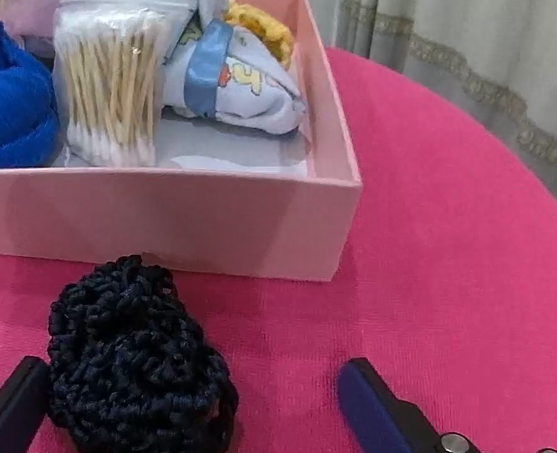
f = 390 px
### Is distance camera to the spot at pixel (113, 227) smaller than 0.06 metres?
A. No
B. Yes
A

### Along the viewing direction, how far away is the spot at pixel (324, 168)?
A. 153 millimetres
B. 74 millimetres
A

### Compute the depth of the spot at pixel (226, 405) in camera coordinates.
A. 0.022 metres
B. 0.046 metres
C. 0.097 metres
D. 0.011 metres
C

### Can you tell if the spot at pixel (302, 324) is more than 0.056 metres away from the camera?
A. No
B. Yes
B

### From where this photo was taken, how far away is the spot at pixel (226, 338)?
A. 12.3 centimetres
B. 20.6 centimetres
A

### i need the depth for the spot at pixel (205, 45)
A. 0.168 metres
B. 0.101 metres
A

